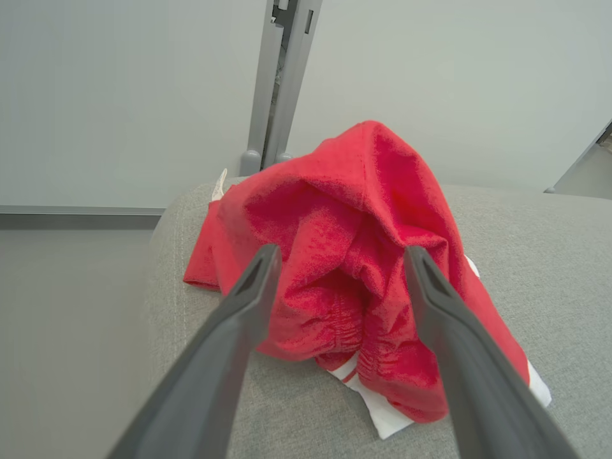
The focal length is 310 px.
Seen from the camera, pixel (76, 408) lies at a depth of 45 cm.
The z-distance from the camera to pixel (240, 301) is 8 cm.
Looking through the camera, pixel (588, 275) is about 36 cm away.
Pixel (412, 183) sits 15 cm from the camera.
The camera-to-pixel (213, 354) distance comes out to 7 cm.
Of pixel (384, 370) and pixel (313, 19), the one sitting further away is pixel (313, 19).
